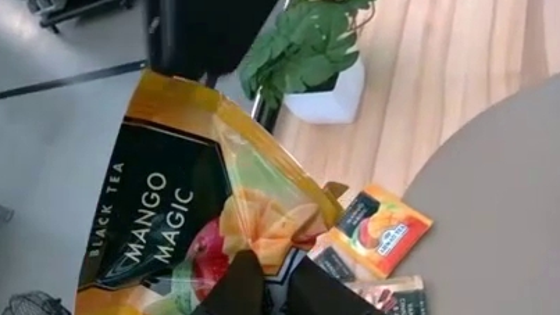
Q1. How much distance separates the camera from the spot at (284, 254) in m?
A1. 0.09

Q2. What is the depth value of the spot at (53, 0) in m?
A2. 3.00

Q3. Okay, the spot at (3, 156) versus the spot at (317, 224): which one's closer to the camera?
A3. spot at (317, 224)

